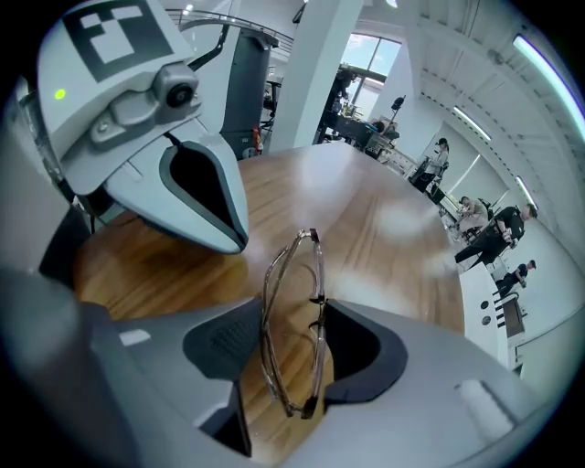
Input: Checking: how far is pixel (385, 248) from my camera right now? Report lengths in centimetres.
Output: About 20.5 cm
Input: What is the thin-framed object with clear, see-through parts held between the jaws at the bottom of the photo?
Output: It is a pair of glasses.
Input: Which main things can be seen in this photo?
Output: Robot grippers, glasses, a wooden table, a pillar, people, ceiling lights
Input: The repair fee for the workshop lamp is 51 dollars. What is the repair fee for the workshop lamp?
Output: 51 dollars
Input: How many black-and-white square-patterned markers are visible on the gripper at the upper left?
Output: There is one patterned marker on it.
